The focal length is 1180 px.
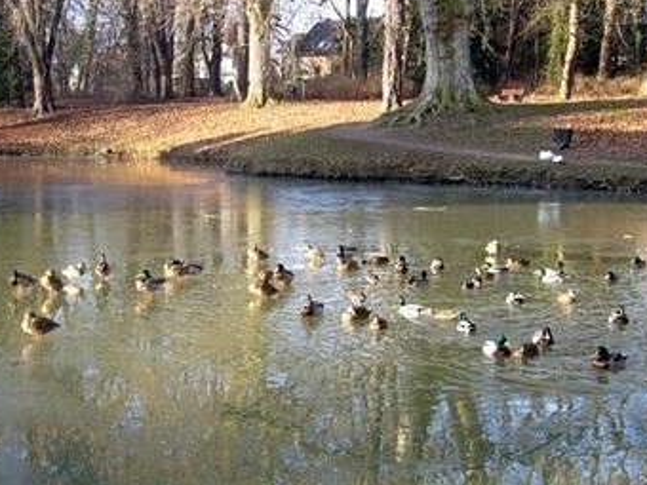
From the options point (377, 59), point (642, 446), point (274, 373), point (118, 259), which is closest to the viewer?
point (642, 446)

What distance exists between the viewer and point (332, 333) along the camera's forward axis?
1040 centimetres

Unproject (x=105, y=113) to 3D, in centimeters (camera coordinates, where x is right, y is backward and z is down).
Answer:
(-772, -4172, -459)

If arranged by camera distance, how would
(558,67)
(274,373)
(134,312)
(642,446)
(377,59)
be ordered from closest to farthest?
(642,446)
(274,373)
(134,312)
(558,67)
(377,59)

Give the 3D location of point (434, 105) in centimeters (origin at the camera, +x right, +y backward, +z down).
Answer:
(273, -2953, -337)

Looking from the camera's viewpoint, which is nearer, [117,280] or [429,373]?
[429,373]

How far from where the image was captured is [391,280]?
516 inches

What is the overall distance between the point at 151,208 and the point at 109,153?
15705mm

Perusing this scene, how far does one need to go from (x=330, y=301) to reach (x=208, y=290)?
1.42 meters

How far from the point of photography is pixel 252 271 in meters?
13.4

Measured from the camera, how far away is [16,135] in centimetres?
3933

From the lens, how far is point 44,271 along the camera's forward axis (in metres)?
13.6

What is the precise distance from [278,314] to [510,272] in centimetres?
344

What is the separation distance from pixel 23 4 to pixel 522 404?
32.8 m

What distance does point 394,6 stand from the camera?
33.0 meters

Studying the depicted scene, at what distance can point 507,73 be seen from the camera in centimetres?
4292

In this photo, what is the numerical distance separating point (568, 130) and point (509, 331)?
53.7 feet

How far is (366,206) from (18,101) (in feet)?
94.7

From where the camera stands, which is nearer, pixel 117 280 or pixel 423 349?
pixel 423 349

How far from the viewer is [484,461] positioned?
701 cm

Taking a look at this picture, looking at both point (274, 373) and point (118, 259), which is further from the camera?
point (118, 259)

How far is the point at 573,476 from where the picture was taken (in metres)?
6.77

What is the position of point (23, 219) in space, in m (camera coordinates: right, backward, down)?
(-4.89, -19.08, -0.38)
